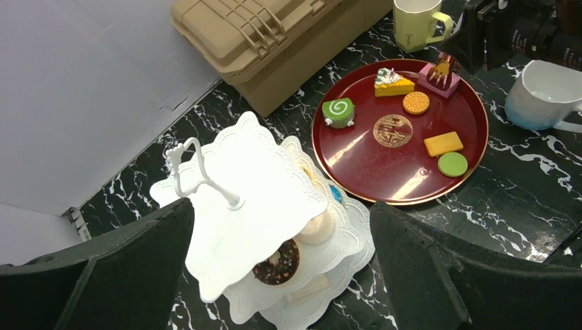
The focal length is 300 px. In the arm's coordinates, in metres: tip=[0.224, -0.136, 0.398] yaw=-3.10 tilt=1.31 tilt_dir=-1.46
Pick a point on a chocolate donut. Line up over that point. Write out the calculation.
Chocolate donut: at (273, 271)
Where the gripper would land: (334, 261)
Error right in the picture ≈ -0.075 m
Error up in the picture ≈ -0.012 m
Picture right, in the arm's axes = (cos(yaw), sin(yaw)) = (cos(-3.10), sin(-3.10)) = (-0.999, -0.042)
Picture up, in the arm's axes = (-sin(yaw), cos(yaw)) = (0.042, -0.999)
Move = error right * picture right + error up * picture up = -0.075 * (-0.999, -0.042) + (-0.012) * (0.042, -0.999) = (0.074, 0.015) m
Target = tip + move = (0.224, -0.136) + (0.074, 0.015) = (0.298, -0.121) m
Length of the move = sqrt(0.074^2 + 0.015^2) = 0.076 m
Lined up to begin with (within 0.02 m)? 0.076 >= 0.02, so no
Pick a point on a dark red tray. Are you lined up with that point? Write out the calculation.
Dark red tray: at (392, 175)
Where the gripper would land: (334, 261)
Error right in the picture ≈ 0.098 m
Error up in the picture ≈ 0.157 m
Picture right, in the arm's axes = (cos(yaw), sin(yaw)) = (cos(-3.10), sin(-3.10)) = (-0.999, -0.042)
Picture up, in the arm's axes = (-sin(yaw), cos(yaw)) = (0.042, -0.999)
Move = error right * picture right + error up * picture up = 0.098 * (-0.999, -0.042) + 0.157 * (0.042, -0.999) = (-0.091, -0.161) m
Target = tip + move = (0.224, -0.136) + (-0.091, -0.161) = (0.133, -0.297) m
Length of the move = sqrt((-0.091)^2 + (-0.161)^2) = 0.185 m
Lined up (within 0.02 m)? 0.185 >= 0.02, so no
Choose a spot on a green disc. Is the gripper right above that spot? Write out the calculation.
Green disc: at (454, 165)
Where the gripper would land: (334, 261)
Error right in the picture ≈ 0.197 m
Error up in the picture ≈ 0.162 m
Picture right, in the arm's axes = (cos(yaw), sin(yaw)) = (cos(-3.10), sin(-3.10)) = (-0.999, -0.042)
Picture up, in the arm's axes = (-sin(yaw), cos(yaw)) = (0.042, -0.999)
Move = error right * picture right + error up * picture up = 0.197 * (-0.999, -0.042) + 0.162 * (0.042, -0.999) = (-0.190, -0.170) m
Target = tip + move = (0.224, -0.136) + (-0.190, -0.170) = (0.034, -0.306) m
Length of the move = sqrt((-0.190)^2 + (-0.170)^2) = 0.255 m
Lined up (within 0.02 m)? 0.255 >= 0.02, so no
